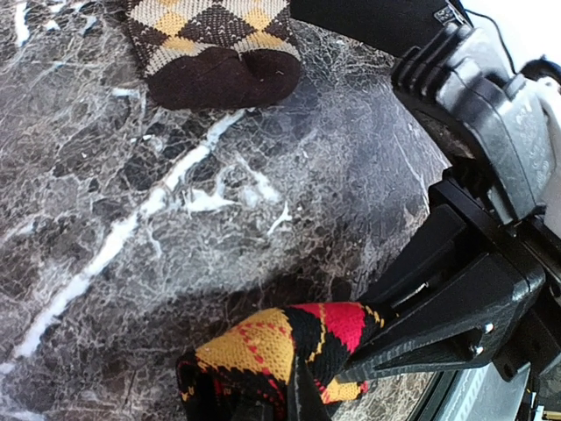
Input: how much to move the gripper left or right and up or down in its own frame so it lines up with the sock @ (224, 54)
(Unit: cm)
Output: 2.3 cm to the left / 10.1 cm up.
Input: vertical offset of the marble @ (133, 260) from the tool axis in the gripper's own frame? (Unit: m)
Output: 0.032 m up.
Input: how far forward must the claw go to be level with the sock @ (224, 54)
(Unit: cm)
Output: Around 6.8 cm.
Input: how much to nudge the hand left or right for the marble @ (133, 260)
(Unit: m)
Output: 0.051 m to the left.
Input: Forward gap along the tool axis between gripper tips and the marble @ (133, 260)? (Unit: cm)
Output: Around 1.9 cm.
